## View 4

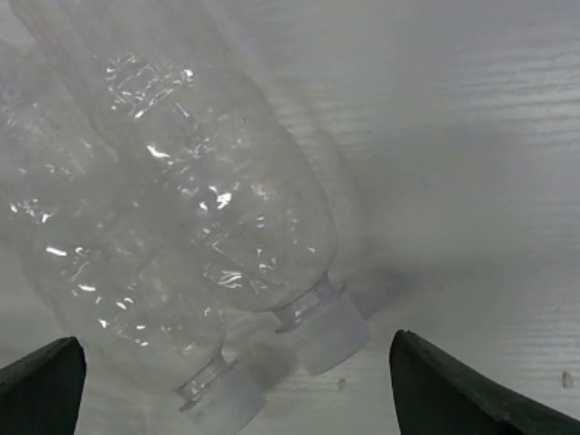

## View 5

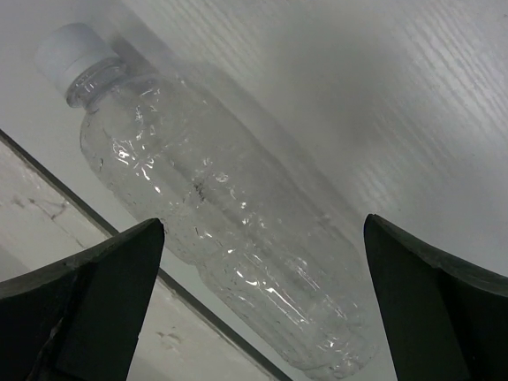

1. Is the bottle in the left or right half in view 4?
left
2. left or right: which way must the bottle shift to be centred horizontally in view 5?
right
